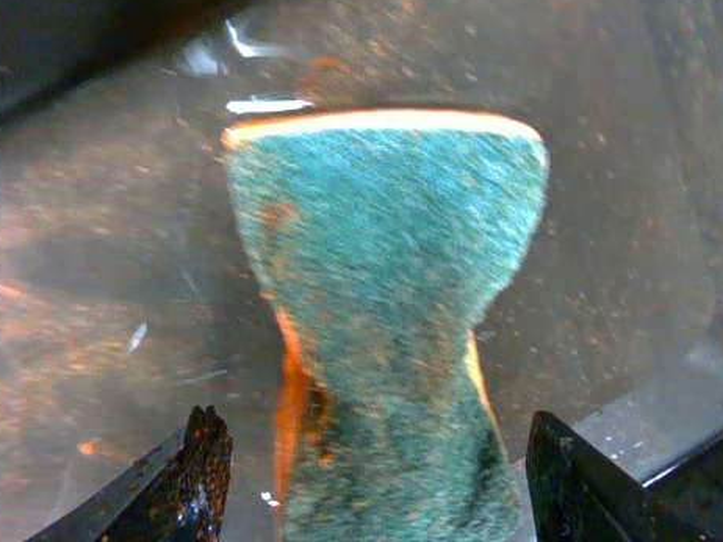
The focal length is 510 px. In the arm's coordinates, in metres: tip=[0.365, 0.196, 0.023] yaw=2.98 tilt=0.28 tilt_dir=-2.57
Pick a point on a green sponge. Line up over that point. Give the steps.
Green sponge: pixel (393, 227)
Spot straight below the gripper: (363, 412)
Offset right in the picture ≈ 0.006 m
Offset up in the picture ≈ 0.037 m
Picture right, in the arm's axes = (cos(yaw), sin(yaw)) = (cos(2.98), sin(2.98)) = (-0.987, 0.161)
Picture up, in the arm's axes = (-sin(yaw), cos(yaw)) = (-0.161, -0.987)
Move = offset right * picture right + offset up * picture up = 0.006 * (-0.987, 0.161) + 0.037 * (-0.161, -0.987) = (-0.012, -0.036) m
New position = tip + move = (0.365, 0.196) + (-0.012, -0.036) = (0.353, 0.160) m
Distance to move = sqrt((-0.012)^2 + (-0.036)^2) = 0.038 m
Already lined up (within 0.02 m)? 0.038 >= 0.02, so no
